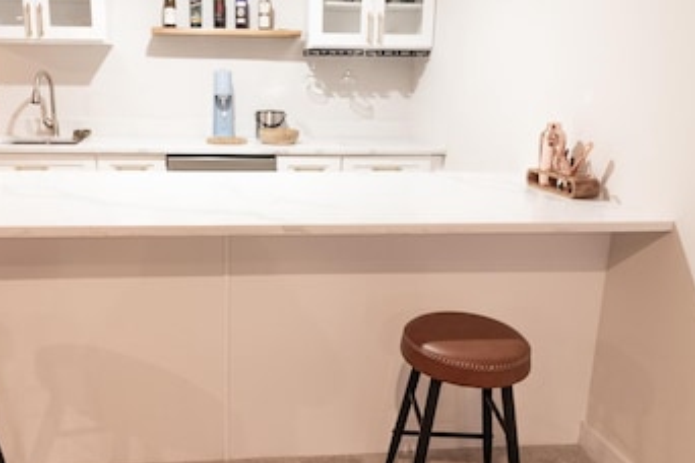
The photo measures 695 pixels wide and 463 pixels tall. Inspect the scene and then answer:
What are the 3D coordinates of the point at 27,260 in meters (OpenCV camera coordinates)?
(-0.94, 0.09, 1.68)

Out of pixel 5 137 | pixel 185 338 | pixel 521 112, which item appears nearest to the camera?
pixel 185 338

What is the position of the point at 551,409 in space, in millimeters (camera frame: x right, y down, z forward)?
(682, 604, 2230)

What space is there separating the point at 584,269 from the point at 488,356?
73cm

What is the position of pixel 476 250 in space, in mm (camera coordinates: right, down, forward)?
(396, 57, 2009)

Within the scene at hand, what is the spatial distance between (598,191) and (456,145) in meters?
1.33

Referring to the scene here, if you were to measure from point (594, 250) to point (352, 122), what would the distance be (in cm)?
223

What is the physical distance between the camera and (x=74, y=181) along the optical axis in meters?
1.92

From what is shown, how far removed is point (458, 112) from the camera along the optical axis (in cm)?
332

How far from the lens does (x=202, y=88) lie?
377 centimetres

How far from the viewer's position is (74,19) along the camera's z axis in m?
3.29

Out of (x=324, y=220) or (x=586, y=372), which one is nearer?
(x=324, y=220)

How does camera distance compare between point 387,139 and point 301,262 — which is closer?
point 301,262

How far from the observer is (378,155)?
3.54 metres

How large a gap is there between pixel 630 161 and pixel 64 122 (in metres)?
3.17

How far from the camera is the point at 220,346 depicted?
74.7 inches

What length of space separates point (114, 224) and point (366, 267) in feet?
2.65

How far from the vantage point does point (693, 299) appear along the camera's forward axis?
1760 millimetres

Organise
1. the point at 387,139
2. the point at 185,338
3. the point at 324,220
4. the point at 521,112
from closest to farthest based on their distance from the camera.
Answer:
the point at 324,220, the point at 185,338, the point at 521,112, the point at 387,139

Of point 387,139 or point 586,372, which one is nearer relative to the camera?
point 586,372

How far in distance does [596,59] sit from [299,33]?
75.7 inches

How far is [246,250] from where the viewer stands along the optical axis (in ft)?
6.04

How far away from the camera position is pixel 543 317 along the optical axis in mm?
2120
